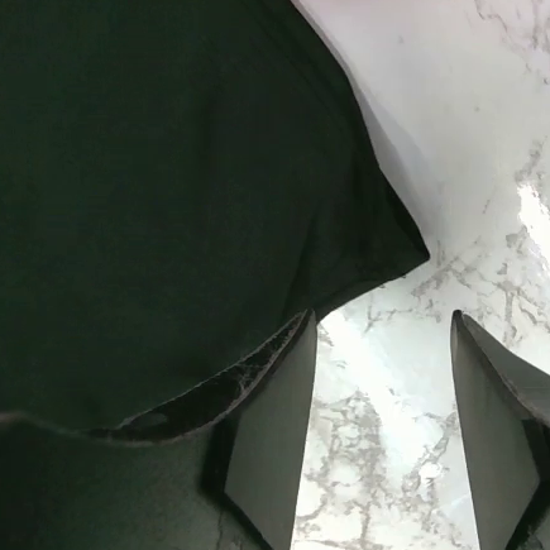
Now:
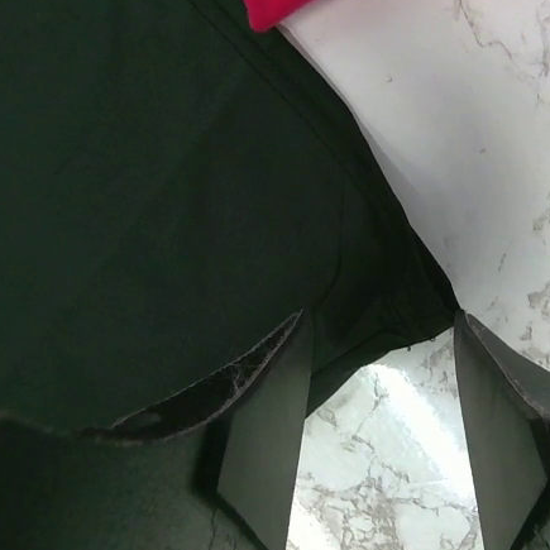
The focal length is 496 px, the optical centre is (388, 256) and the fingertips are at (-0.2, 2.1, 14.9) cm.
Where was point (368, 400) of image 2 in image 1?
[362, 322]
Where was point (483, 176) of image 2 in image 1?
[475, 132]
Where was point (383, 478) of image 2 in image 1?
[371, 392]
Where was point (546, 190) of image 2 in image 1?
[527, 147]
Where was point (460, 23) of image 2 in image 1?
out of view
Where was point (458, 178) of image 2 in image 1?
[454, 133]
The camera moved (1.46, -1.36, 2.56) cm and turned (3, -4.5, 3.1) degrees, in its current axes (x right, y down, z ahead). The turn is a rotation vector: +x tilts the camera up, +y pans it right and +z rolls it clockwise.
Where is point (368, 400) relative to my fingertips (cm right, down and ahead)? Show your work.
In image 1: (362, 322)
Lens distortion: small
Corrected for the turn = (362, 322) rotated by (-3, 4.5, -3.1) degrees = (405, 349)
Disparity in y = 349 - 400 = -51 px
Pixels from centre = 349 - 256 = 93 px
Depth = (focal length * move down - pixels from centre * move ahead) / disparity = (496 * (-1.36) - 93 * 2.56) / (-51) = (-674.56 - 238.08) / (-51) = -912.64 / (-51) = 17.9 cm
Right of the camera = (x - centre x) * depth / focal length = (368 - 388) * 17.9 / 496 = -0.7 cm
Down from the camera = (y - centre y) * depth / focal length = (400 - 256) * 17.9 / 496 = 5.2 cm
From the fingertips = (right, down, depth) - fingertips = (-0.7, 5.2, 17.9) - (-0.2, 2.1, 14.9) = (-0.5, 3.1, 3.0) cm
Would closing now pinch that exact spot? no
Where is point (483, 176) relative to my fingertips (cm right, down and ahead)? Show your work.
In image 1: (475, 132)
Lens distortion: small
Corrected for the turn = (475, 132) rotated by (-3, 4.5, -3.1) degrees = (508, 152)
Disparity in x = 508 - 483 = 25 px
Pixels from centre = 508 - 388 = 120 px
Depth = (focal length * move right - pixels from centre * move ahead) / disparity = (496 * 1.46 - 120 * 2.56) / 25 = (724.16 - 307.2) / 25 = 416.96 / 25 = 16.7 cm
Right of the camera = (x - centre x) * depth / focal length = (483 - 388) * 16.7 / 496 = 3.2 cm
Down from the camera = (y - centre y) * depth / focal length = (176 - 256) * 16.7 / 496 = -2.7 cm
From the fingertips = (right, down, depth) - fingertips = (3.2, -2.7, 16.7) - (-0.2, 2.1, 14.9) = (3.4, -4.8, 1.8) cm
Would closing now pinch that exact spot? no
